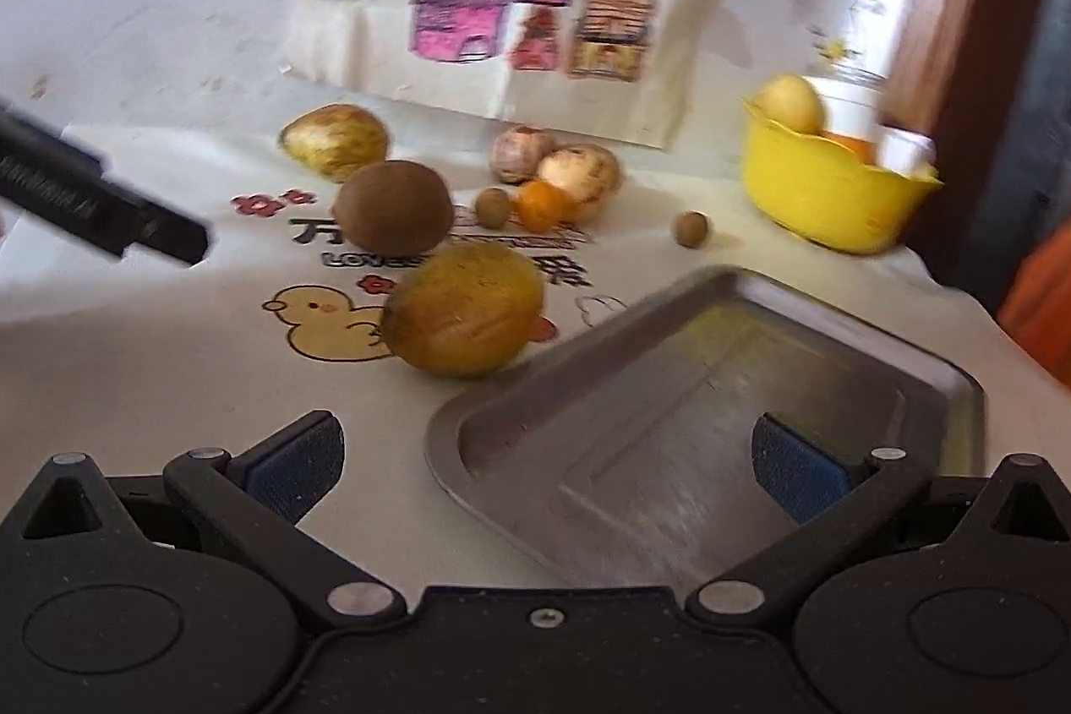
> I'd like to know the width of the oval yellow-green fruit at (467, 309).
0.062 m
